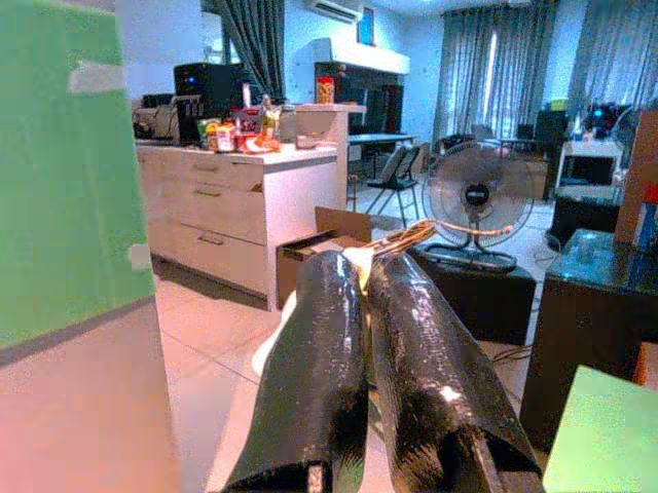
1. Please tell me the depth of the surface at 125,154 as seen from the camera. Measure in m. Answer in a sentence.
The distance from the camera to the surface at 125,154 is 0.633 m.
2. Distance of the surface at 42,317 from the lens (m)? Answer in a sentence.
The camera is separated from the surface at 42,317 by 0.584 m.
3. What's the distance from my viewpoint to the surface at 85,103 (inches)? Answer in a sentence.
From the viewpoint of this photo, the surface at 85,103 is 22.7 in away.
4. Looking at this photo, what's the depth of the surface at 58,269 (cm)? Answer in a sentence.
From where the picture was taken, the surface at 58,269 is about 58.8 cm away.
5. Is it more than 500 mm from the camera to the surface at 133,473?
Yes.
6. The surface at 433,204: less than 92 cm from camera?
No.
